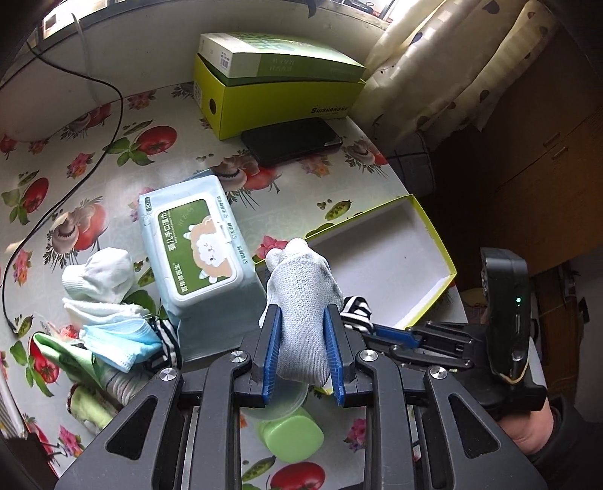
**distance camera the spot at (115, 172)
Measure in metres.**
0.24 metres

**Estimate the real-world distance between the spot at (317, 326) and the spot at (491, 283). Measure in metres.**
0.10 metres

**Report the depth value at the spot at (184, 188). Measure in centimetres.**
20 centimetres

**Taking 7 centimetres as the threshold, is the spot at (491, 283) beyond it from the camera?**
yep

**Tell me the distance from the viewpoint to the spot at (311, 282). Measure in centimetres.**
12 centimetres

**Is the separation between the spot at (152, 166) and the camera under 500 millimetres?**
yep

